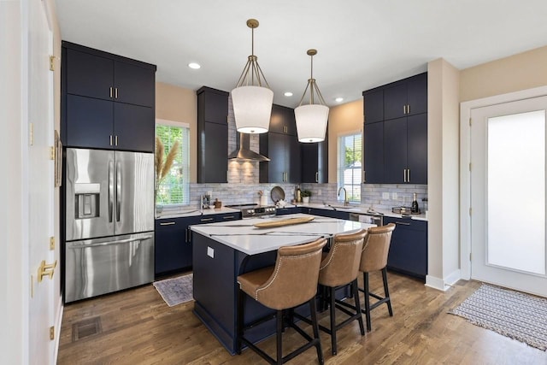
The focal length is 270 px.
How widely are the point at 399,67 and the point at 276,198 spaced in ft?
10.9

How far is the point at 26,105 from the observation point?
3.37 ft

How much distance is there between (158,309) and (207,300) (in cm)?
74

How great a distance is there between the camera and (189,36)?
2.96 m

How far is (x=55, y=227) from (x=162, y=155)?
177 centimetres

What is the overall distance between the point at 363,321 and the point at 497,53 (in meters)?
3.61

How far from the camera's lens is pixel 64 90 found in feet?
9.95

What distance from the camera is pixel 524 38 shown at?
117 inches

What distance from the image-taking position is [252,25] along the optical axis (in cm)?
271

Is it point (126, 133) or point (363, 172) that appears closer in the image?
point (126, 133)

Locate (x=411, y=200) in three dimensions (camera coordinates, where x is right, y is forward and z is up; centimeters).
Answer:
(225, 435, -29)

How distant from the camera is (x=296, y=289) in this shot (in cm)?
191

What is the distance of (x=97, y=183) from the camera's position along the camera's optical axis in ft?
10.4

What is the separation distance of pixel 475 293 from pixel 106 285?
14.8 feet

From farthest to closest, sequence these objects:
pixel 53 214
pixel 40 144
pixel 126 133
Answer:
1. pixel 126 133
2. pixel 53 214
3. pixel 40 144

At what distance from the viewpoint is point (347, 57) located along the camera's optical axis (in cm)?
345

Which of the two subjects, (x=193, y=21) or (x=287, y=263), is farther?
(x=193, y=21)

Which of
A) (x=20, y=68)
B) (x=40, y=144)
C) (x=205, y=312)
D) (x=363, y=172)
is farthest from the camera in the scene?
(x=363, y=172)

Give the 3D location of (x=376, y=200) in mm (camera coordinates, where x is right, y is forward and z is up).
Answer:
(1886, 4887, -329)

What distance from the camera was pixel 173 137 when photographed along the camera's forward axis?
14.8ft

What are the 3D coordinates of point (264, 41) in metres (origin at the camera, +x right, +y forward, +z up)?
(-0.10, 3.06, 1.62)

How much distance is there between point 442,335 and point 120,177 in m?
3.83

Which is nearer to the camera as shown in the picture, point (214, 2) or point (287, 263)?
point (287, 263)
